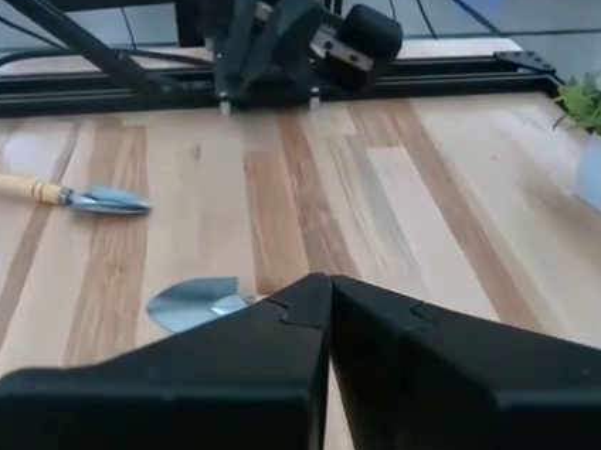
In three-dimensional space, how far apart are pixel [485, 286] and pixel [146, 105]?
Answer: Best guess: 0.413 metres.
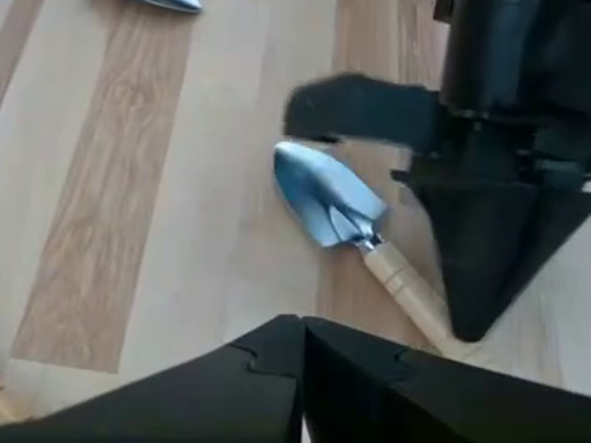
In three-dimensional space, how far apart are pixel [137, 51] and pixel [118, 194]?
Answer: Best guess: 0.096 metres.
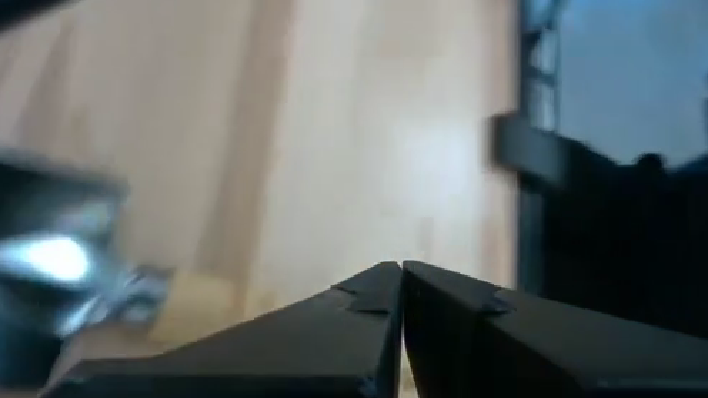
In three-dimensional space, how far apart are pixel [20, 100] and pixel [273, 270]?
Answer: Best guess: 0.075 metres.
